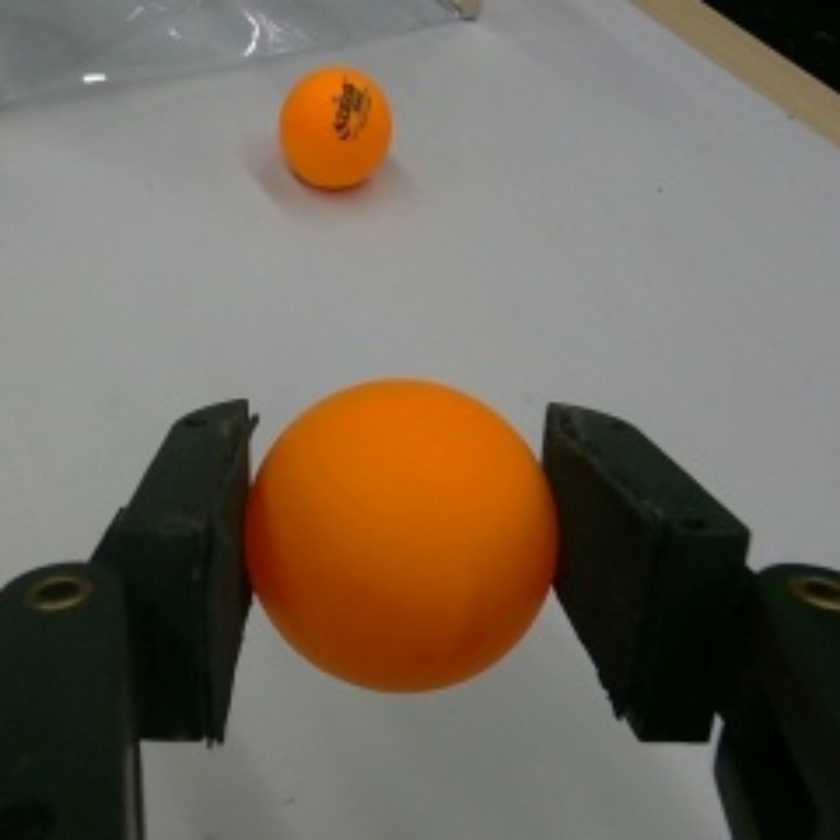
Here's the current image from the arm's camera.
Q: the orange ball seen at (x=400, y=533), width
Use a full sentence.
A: From the image, the width of the orange ball seen at (x=400, y=533) is estimated at 3.6 centimetres.
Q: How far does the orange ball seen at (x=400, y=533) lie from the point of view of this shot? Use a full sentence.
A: The range from the camera to the orange ball seen at (x=400, y=533) is 7.9 centimetres.
